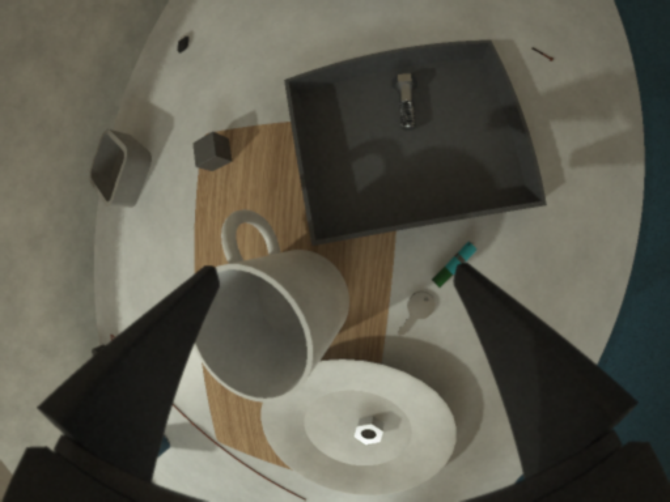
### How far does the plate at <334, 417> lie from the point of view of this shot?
0.239 m.

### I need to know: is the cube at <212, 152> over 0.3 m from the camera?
No.

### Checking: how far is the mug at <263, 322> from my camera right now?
0.240 m.

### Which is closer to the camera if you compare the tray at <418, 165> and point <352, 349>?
The tray at <418, 165>.

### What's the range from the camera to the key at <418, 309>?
0.212 m.

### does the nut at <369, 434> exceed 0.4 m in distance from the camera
No.

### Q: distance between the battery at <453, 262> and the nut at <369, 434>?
0.190 m.

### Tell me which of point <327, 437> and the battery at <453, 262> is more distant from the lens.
Point <327, 437>.

